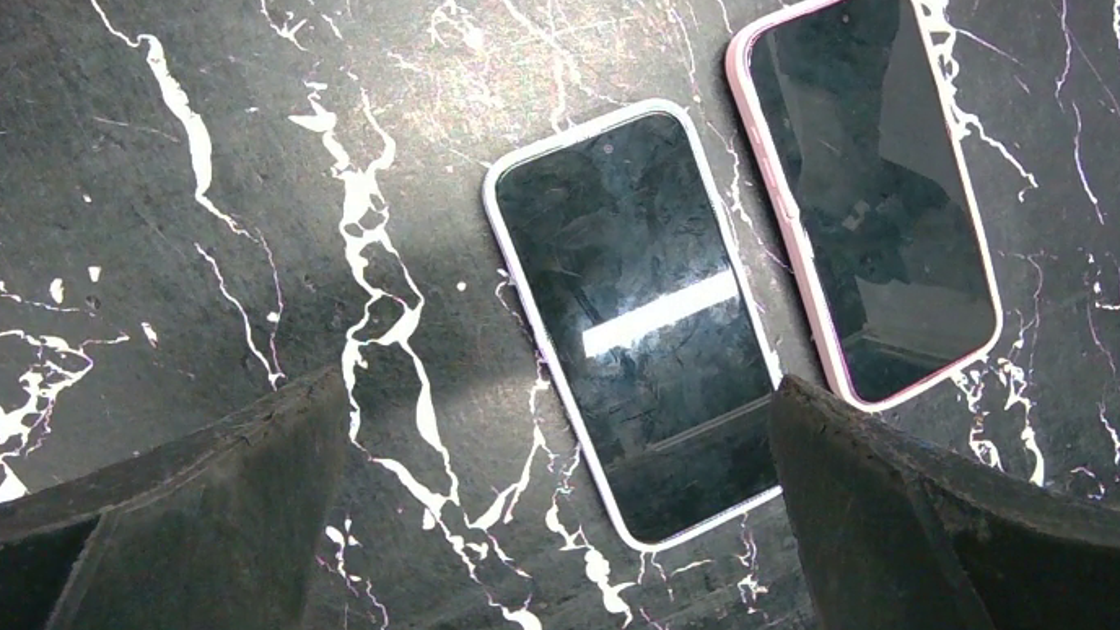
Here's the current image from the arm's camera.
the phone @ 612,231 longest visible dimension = 6.0 inches.
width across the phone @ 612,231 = 3.0 inches.
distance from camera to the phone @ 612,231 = 9.4 inches.
